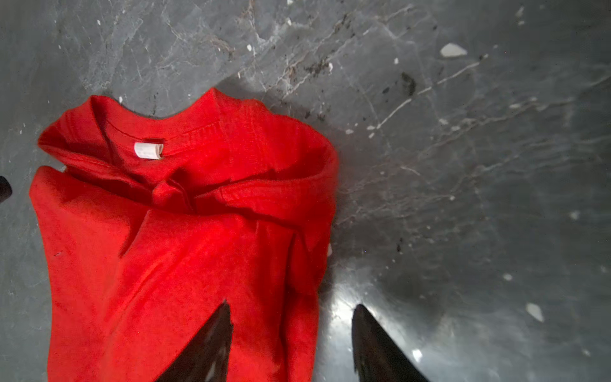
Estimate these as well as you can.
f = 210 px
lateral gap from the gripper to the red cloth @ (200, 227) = Left: 5.2 centimetres
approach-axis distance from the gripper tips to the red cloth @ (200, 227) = 4.0 centimetres
